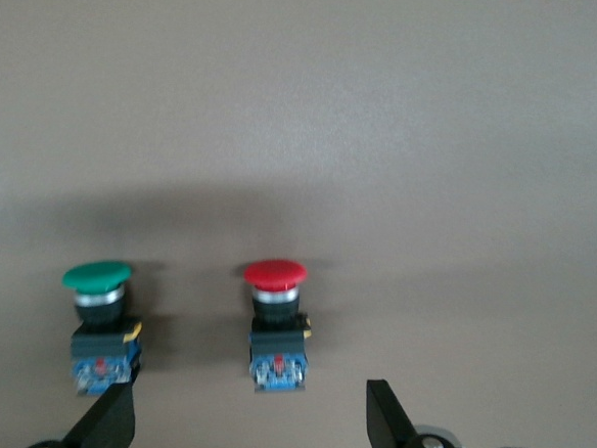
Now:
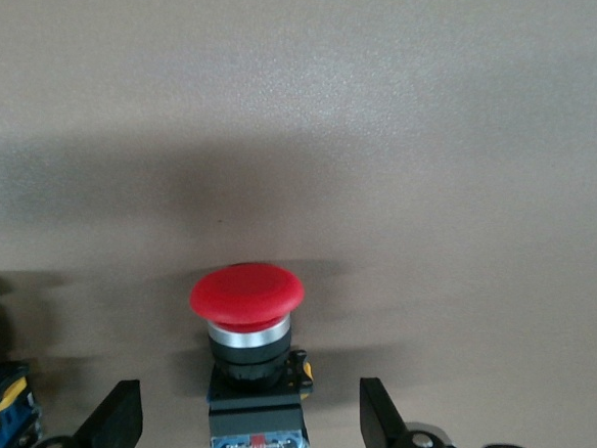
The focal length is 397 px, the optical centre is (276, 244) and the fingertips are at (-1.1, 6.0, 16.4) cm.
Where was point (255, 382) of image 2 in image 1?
[278, 324]
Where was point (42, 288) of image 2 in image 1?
[152, 271]
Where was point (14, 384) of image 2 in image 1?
[136, 326]
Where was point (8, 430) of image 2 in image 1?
[132, 353]
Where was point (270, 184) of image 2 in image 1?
[288, 213]
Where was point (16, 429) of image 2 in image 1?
[133, 355]
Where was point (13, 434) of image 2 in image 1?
[134, 356]
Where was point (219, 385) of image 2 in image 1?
[257, 325]
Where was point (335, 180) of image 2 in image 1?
[326, 212]
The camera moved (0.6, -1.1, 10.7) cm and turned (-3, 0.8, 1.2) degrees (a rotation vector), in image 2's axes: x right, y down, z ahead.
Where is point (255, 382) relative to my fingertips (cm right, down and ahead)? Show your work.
Same point in image 1: (278, 324)
Lens distortion: small
Corrected for the turn = (278, 324) rotated by (3, -0.8, -1.2) degrees = (274, 303)
Disparity in y = 303 - 382 = -79 px
Pixels from centre = 303 - 244 = 59 px
Depth = (focal length * move down - pixels from centre * move ahead) / disparity = (397 * (-1.1) - 59 * 10.7) / (-79) = (-436.7 - 631.3) / (-79) = -1068 / (-79) = 13.5 cm
Right of the camera = (x - centre x) * depth / focal length = (255 - 276) * 13.5 / 397 = -0.7 cm
Down from the camera = (y - centre y) * depth / focal length = (382 - 244) * 13.5 / 397 = 4.7 cm
From the fingertips = (right, down, depth) - fingertips = (-0.7, 4.7, 13.5) - (-1.1, 6.0, 16.4) = (0.4, -1.3, -2.9) cm
Would closing now pinch that exact spot? maybe
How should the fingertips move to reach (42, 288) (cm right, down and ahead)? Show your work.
Same point in image 1: (152, 271)
Lens distortion: small
Corrected for the turn = (152, 271) rotated by (3, -0.8, -1.2) degrees = (147, 253)
Disparity in x = 147 - 42 = 105 px
Pixels from centre = 147 - 276 = -129 px
Depth = (focal length * move right - pixels from centre * move ahead) / disparity = (397 * 0.6 - (-129) * 10.7) / 105 = (238.2 - (-1380.3)) / 105 = 1618.5 / 105 = 15.4 cm
Right of the camera: about -9.2 cm
Down from the camera: about 1.8 cm
From the fingertips = (right, down, depth) - fingertips = (-9.2, 1.8, 15.4) - (-1.1, 6.0, 16.4) = (-8.1, -4.2, -1.0) cm
Would closing now pinch that exact spot? no
